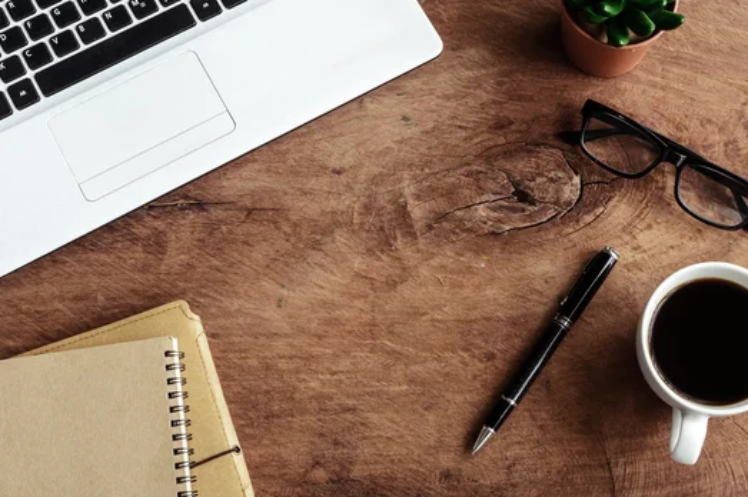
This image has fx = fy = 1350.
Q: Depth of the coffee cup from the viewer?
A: around 0.771 metres
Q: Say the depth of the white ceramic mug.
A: around 0.740 metres
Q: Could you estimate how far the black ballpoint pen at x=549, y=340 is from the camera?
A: around 0.786 metres
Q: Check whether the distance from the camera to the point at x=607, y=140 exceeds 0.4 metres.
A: yes
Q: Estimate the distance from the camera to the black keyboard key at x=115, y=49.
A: around 0.788 metres
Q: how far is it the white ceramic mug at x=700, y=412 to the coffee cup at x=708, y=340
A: around 0.050 metres
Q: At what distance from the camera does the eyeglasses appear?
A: around 0.810 metres
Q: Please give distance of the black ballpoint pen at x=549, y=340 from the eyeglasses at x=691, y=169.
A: around 0.136 metres
